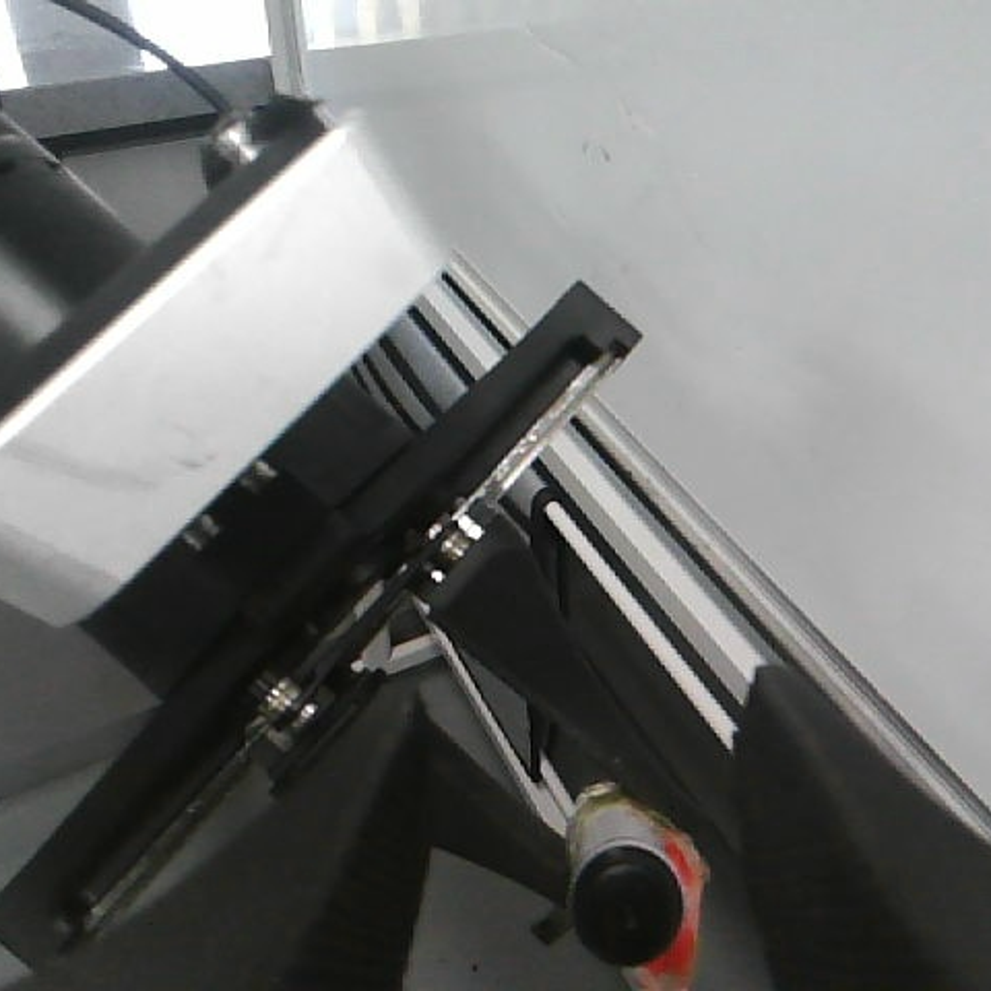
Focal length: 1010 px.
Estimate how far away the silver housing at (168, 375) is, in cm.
10.8
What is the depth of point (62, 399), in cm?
10.8
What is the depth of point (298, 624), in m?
0.174
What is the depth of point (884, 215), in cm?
29.5
